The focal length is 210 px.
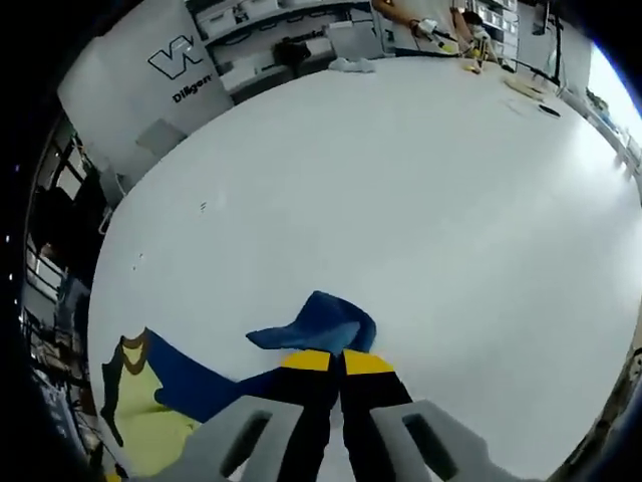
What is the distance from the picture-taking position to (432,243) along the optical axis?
0.614 feet

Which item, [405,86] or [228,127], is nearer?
[405,86]

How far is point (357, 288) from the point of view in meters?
0.185

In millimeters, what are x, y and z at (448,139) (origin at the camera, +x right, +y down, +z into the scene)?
(180, -173, 257)

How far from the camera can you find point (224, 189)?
31.4 centimetres

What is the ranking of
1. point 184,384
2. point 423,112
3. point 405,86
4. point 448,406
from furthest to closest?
point 405,86, point 423,112, point 184,384, point 448,406

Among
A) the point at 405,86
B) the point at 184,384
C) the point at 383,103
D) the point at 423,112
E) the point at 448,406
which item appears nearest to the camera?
the point at 448,406

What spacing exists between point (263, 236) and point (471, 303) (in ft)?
0.754

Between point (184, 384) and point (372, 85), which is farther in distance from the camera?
point (372, 85)

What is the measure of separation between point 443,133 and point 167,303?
0.496 m

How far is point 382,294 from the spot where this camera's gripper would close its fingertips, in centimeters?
6.1

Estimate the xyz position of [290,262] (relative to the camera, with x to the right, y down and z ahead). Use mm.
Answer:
(-43, 11, 213)

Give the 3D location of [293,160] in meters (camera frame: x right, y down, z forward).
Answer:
(-0.060, -0.141, 0.301)

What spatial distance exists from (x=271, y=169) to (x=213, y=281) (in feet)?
0.621

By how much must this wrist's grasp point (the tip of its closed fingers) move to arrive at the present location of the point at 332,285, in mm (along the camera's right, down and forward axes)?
(-11, -24, 63)

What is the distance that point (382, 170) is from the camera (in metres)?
0.248

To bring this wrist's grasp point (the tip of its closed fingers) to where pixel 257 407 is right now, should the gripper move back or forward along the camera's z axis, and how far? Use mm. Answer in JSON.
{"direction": "back", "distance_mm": 75}

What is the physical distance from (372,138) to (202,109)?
7.738 feet

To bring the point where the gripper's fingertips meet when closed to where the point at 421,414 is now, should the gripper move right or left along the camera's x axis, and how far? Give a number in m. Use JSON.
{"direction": "right", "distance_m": 0.017}

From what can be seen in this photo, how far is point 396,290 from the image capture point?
0.175m

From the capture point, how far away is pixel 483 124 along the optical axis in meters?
0.266

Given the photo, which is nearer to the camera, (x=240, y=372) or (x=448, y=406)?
(x=448, y=406)

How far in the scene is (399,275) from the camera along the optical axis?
181 millimetres

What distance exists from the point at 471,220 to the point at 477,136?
0.195 meters

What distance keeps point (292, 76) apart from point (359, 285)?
6.296 feet

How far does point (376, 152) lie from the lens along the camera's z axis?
0.268m

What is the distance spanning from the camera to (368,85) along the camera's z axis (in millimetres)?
422
